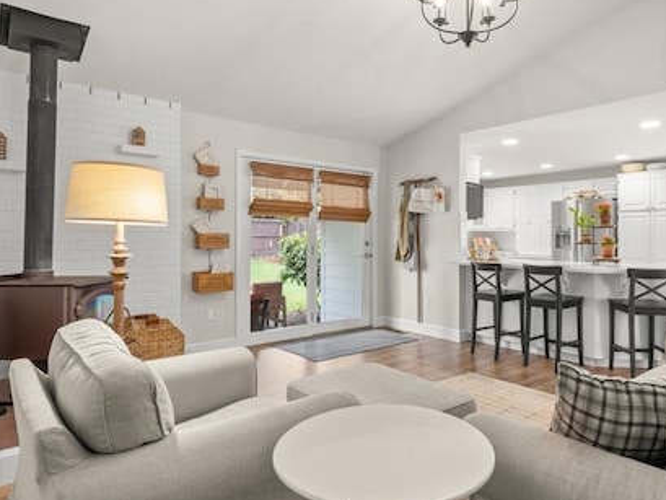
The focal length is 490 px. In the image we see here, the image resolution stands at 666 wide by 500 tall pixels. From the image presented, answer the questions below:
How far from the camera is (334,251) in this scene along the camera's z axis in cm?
605

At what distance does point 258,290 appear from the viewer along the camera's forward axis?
212 inches

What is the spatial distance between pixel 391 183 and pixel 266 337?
2.45 m

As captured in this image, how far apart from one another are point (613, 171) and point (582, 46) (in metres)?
3.60

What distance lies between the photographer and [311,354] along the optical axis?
4.79 meters

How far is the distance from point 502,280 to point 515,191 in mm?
3885

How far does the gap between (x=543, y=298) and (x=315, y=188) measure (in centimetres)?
284

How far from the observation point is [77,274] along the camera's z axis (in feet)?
13.9

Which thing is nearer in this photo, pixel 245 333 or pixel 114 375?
pixel 114 375

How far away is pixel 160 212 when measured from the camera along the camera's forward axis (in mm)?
2714

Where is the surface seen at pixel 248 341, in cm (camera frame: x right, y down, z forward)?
(-84, 94, 522)

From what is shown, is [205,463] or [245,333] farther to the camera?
[245,333]

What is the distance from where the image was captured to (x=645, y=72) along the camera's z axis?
3.55m

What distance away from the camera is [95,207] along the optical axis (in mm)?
2543

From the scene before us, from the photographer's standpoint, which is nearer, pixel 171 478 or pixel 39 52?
pixel 171 478

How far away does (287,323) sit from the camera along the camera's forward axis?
5.61m

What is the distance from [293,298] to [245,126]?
6.39 ft

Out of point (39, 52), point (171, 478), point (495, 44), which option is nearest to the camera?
point (171, 478)

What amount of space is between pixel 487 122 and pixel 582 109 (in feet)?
3.37

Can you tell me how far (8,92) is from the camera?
3923 mm

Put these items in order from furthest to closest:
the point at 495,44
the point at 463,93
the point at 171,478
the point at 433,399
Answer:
the point at 463,93
the point at 495,44
the point at 433,399
the point at 171,478

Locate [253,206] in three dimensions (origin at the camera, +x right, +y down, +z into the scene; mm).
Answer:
(-788, -456, 5189)

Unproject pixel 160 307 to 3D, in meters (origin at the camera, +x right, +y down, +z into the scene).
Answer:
(-1.49, 0.50, 4.59)
